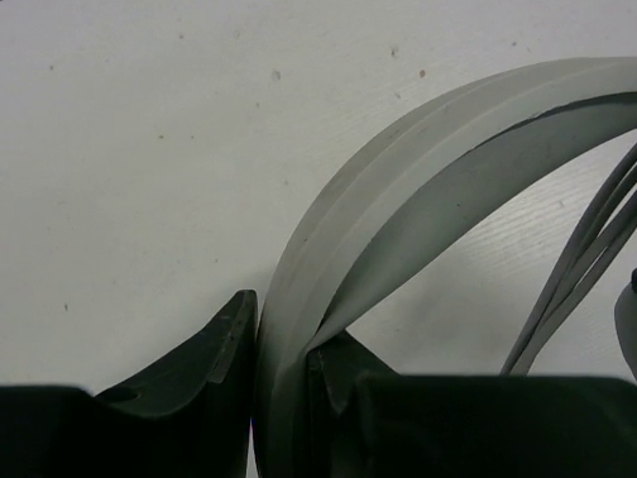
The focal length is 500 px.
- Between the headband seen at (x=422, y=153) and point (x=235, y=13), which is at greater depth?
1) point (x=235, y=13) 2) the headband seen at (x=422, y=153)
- 1) point (x=235, y=13)
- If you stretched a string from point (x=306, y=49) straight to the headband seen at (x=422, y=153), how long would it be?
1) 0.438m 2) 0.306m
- 2) 0.306m
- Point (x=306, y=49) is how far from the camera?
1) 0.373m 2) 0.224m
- 1) 0.373m
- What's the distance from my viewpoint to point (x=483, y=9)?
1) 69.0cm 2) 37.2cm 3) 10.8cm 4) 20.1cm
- 2) 37.2cm
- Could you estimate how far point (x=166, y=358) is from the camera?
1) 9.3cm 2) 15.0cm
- 1) 9.3cm
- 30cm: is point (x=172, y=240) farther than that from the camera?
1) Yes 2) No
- 1) Yes
